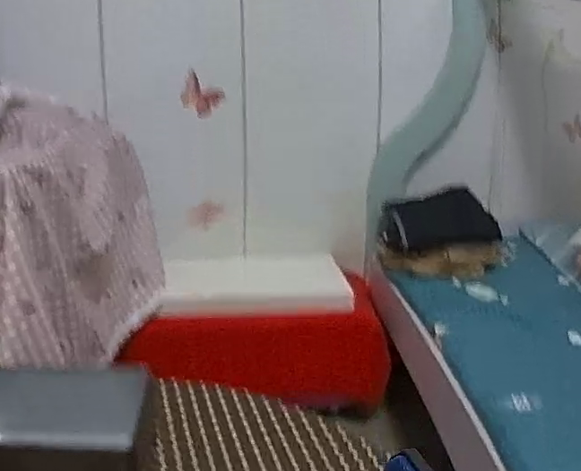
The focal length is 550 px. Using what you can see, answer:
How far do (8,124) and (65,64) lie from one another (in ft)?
0.850

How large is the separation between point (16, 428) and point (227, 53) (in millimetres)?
1398

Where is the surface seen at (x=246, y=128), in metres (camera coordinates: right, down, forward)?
(-0.122, -0.316, 1.615)

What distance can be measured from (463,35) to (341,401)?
1150 mm

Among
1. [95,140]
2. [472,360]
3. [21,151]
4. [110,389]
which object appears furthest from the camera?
[95,140]

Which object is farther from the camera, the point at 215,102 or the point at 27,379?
the point at 215,102

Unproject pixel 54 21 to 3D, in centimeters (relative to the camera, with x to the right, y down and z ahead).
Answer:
(-64.6, -65.0, 143.0)

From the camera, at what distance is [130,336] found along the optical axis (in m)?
1.354

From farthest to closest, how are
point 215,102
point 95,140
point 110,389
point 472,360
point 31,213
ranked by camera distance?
point 215,102 → point 95,140 → point 472,360 → point 31,213 → point 110,389

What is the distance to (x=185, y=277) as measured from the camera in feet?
5.103

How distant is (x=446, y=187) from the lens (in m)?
1.730

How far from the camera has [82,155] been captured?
3.975 ft

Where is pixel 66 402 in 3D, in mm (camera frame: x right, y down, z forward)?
(-148, 112, 337)

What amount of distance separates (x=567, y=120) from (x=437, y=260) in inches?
30.28

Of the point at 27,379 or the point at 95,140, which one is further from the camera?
the point at 95,140

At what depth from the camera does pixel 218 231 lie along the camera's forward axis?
66.84 inches

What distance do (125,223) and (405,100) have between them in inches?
35.79

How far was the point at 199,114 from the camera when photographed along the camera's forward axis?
1.583 m

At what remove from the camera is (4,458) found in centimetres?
29.2

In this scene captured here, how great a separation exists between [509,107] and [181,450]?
162.8 cm

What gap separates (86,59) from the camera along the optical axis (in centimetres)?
148.3

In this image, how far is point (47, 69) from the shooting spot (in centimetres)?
146.9
